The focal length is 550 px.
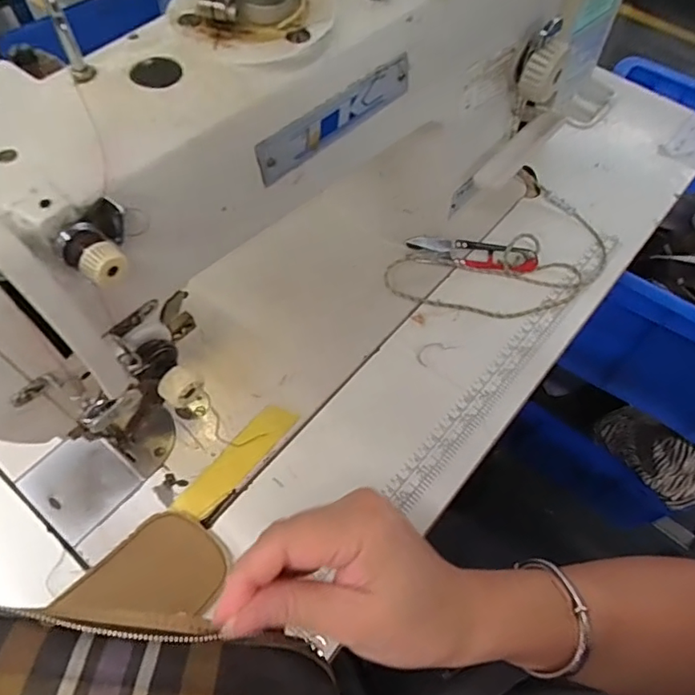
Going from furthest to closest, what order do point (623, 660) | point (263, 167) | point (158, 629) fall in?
point (623, 660) > point (263, 167) > point (158, 629)

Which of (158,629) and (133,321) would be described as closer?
(158,629)

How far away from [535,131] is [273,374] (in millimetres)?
291

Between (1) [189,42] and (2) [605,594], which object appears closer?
(1) [189,42]

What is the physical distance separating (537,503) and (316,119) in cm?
94.9

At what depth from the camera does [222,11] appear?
245mm

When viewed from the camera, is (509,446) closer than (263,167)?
No

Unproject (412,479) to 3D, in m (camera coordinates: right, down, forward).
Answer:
(0.045, 0.091, 0.378)

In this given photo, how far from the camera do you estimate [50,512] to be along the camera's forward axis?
0.365m

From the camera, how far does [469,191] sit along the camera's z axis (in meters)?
0.464

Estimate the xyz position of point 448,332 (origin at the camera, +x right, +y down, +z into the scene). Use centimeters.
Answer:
(8.0, -1.2, 43.4)

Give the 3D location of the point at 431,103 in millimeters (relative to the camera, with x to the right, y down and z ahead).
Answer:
(52, -151, 342)

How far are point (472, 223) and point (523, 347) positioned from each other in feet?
0.426

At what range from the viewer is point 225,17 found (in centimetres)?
24.6

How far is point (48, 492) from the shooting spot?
1.221 ft

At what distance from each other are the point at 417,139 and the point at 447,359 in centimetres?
16.1

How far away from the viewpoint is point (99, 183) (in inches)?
8.49

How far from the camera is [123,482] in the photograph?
1.235 feet

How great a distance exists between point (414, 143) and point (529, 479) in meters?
0.812

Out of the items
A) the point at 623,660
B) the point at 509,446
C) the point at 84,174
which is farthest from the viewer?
the point at 509,446

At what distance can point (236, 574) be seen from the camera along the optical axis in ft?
0.793

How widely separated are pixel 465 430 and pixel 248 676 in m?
0.216

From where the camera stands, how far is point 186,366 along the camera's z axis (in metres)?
0.419
